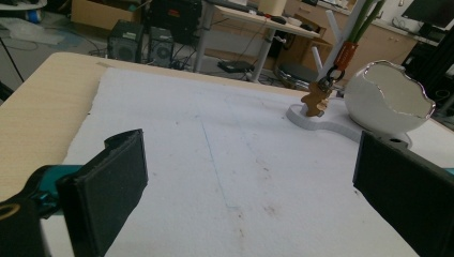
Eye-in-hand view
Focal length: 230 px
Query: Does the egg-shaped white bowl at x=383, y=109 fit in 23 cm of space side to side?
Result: yes
